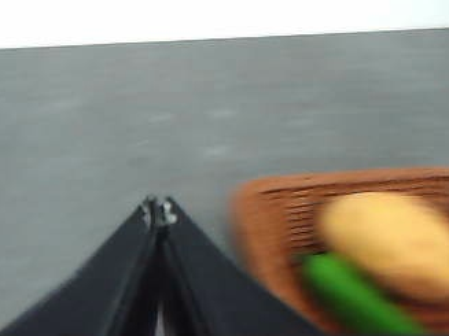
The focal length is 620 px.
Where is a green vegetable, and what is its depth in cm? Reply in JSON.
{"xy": [354, 301], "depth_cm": 37.7}
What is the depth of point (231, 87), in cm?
70.4
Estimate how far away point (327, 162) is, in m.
0.57
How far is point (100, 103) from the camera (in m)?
0.68
